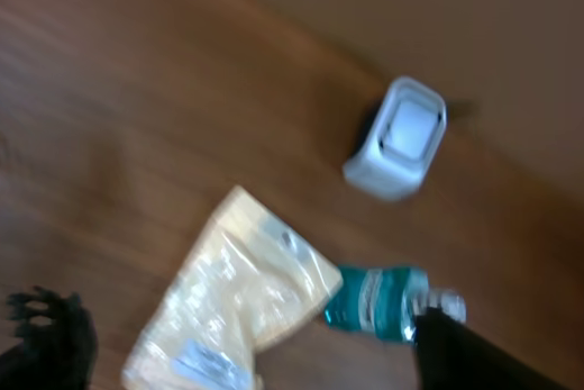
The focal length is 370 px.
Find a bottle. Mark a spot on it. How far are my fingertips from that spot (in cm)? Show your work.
Where the fingertips would meet: pixel (254, 328), depth ~ 9.5 cm
Bottle: pixel (383, 296), depth ~ 34.8 cm
Ahead = object depth - fingertip depth = 34.8 - 9.5 = 25.3 cm
Right of the fingertips ~ 12.1 cm
Down from the fingertips ~ 5.9 cm
Straight-line distance = sqrt(ahead**2 + right**2 + down**2) = sqrt(25.3**2 + 12.1**2 + 5.9**2) = 28.7 cm
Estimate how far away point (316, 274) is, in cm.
42.6
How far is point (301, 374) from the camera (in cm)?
42.2
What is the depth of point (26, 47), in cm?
38.8
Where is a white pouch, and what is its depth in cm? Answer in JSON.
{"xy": [255, 283], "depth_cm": 40.0}
